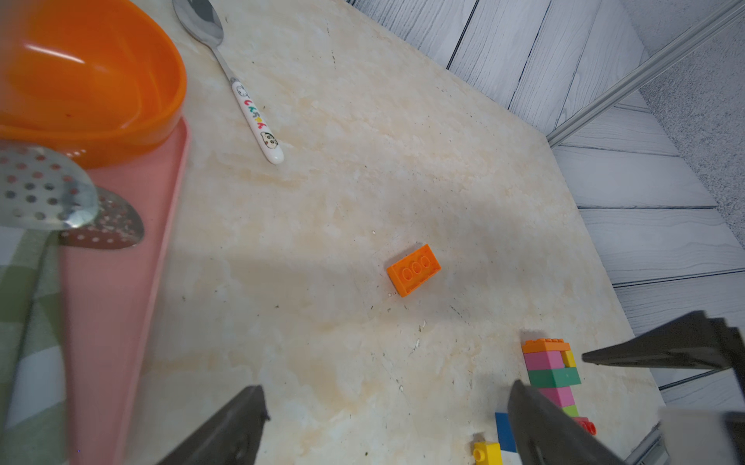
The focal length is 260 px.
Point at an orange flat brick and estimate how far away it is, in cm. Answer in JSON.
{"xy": [414, 271], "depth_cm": 27.3}
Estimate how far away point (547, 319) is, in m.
0.399
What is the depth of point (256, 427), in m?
0.085
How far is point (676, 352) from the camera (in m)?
0.153
